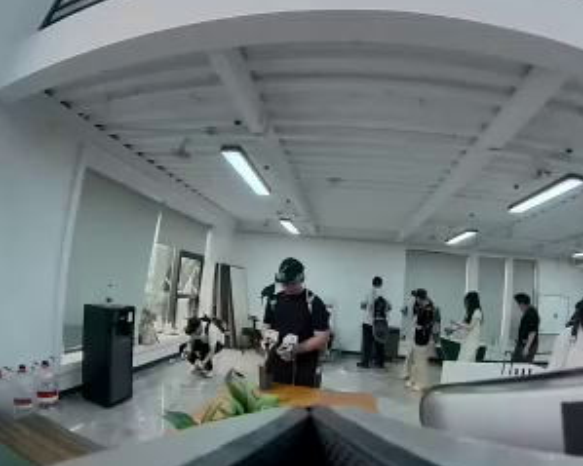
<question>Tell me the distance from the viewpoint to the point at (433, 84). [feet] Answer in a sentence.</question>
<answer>The point at (433, 84) appears at a camera distance of 5.8 feet.</answer>
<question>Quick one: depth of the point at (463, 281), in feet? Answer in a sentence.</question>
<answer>The scene depth at the point at (463, 281) is 14.1 feet.</answer>
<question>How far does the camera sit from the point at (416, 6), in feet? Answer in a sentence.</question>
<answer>In this image, the depth of the point at (416, 6) is roughly 3.5 feet.</answer>
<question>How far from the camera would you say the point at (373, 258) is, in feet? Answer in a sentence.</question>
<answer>The scene depth at the point at (373, 258) is 15.6 feet.</answer>
